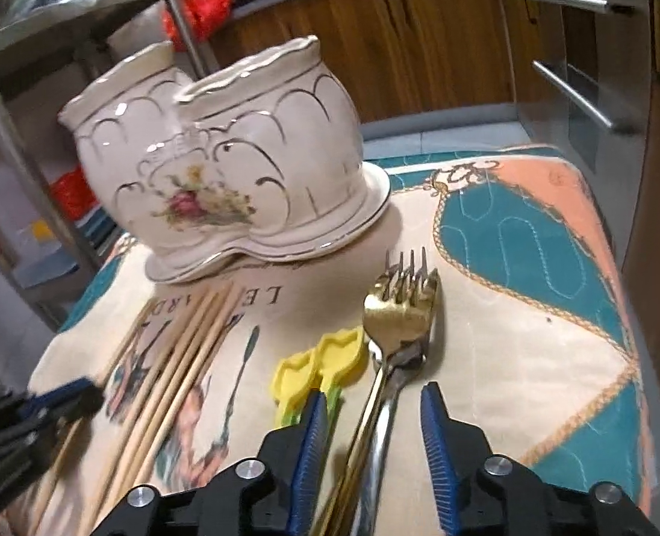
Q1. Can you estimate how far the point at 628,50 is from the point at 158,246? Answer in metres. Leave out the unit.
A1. 0.65

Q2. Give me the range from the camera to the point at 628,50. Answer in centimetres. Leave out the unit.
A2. 35

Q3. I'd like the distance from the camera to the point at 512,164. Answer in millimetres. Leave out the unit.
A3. 224

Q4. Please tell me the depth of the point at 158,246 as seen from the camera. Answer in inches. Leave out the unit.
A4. 9

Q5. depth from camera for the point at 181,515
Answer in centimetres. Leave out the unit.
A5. 7

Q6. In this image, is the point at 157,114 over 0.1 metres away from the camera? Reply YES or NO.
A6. YES

